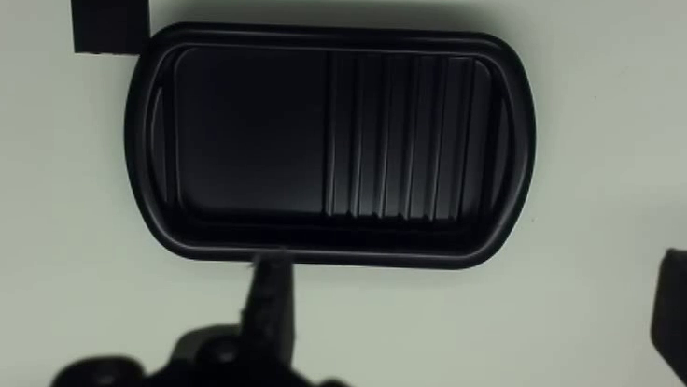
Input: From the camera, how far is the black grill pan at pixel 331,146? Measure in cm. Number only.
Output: 45.9
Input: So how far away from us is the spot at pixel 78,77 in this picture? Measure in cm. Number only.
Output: 45.2
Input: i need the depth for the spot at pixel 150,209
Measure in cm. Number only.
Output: 44.7
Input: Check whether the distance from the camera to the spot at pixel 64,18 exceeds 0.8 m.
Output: no
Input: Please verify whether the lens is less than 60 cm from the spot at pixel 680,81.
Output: yes
